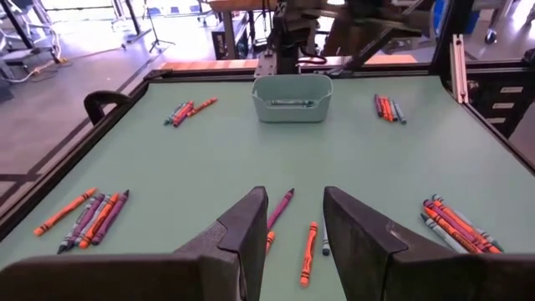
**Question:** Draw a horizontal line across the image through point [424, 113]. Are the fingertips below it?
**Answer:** yes

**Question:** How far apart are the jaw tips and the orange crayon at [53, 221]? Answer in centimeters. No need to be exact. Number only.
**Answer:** 40

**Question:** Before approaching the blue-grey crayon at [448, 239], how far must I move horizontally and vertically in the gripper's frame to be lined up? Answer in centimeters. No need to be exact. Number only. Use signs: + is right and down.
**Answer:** (20, 15)

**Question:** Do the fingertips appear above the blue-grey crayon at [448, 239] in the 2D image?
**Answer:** yes

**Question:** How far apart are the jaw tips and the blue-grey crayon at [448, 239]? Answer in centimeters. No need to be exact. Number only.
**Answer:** 30

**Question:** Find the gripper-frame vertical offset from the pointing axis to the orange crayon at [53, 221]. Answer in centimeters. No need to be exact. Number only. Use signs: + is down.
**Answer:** 15

